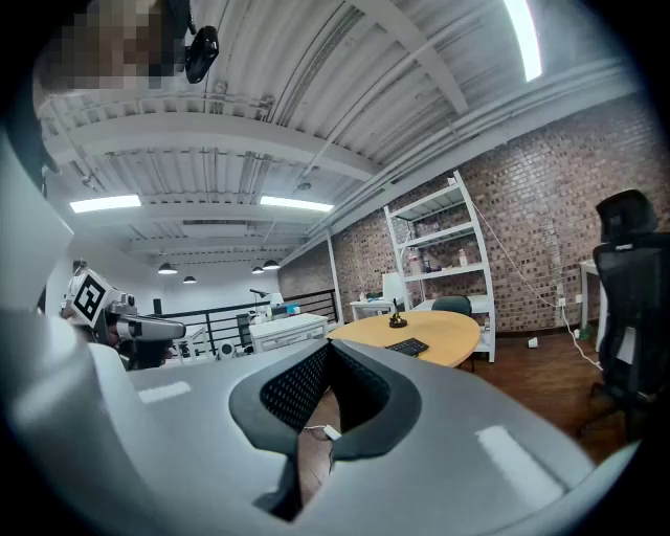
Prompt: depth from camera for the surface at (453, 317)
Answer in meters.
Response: In camera coordinates, the surface at (453, 317) has a depth of 0.88m.

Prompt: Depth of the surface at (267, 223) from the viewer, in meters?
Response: From the viewpoint of this photo, the surface at (267, 223) is 3.75m away.

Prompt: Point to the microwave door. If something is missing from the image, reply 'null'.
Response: null

